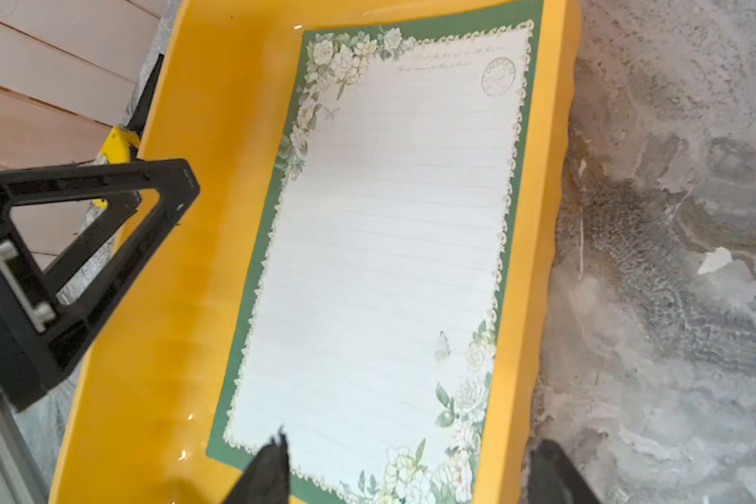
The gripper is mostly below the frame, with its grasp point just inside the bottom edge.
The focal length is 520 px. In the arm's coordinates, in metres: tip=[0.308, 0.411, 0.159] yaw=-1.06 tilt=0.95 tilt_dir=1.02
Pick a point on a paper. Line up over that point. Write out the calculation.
Paper: pixel (366, 336)
Spot straight below the gripper: (615, 418)
Gap right in the image ~ -0.119 m
Gap up in the image ~ 0.031 m
Image right, in the arm's axes = (cos(yaw), sin(yaw)) = (cos(-1.06), sin(-1.06)) = (0.489, -0.872)
Image up, in the arm's axes = (-sin(yaw), cos(yaw)) = (0.872, 0.489)
Move = gap right * image right + gap up * image up = -0.119 * (0.489, -0.872) + 0.031 * (0.872, 0.489) = (-0.031, 0.119) m
New position = tip + move = (0.308, 0.411) + (-0.031, 0.119) = (0.277, 0.530) m
Length of the move = sqrt((-0.031)**2 + 0.119**2) = 0.123 m
Lined up before the move (within 0.02 m)? 0.123 >= 0.02, so no
